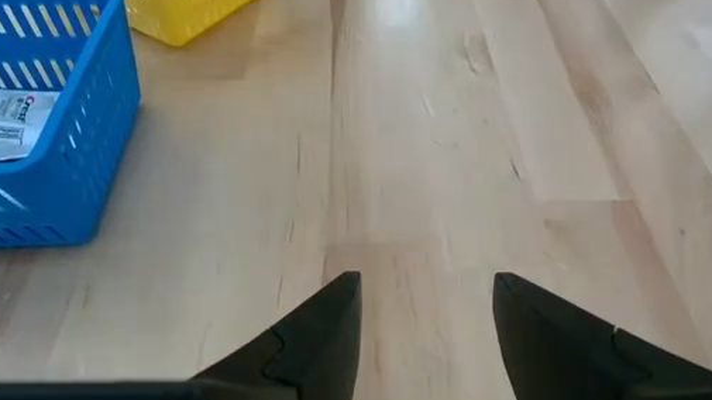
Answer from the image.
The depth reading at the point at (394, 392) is 14.9cm.
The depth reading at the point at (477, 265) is 17.8cm.
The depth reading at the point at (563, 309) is 7.9cm.
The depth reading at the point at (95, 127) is 17.4cm.
